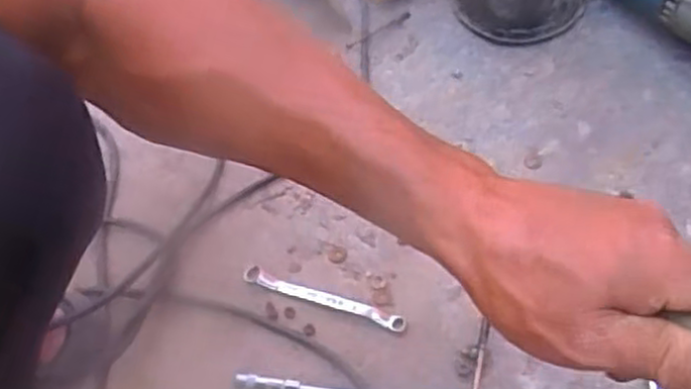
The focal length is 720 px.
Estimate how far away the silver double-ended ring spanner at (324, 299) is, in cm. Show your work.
Endpoints: (244, 273), (406, 328)
Actual span ≈ 13.4 cm
Apparent span = √((406 − 244)² + (328 − 273)²) = 171 px
Distance from the camera = focal length × actual span / apparent span = 720 × 13.4 / 171 = 56.4 cm
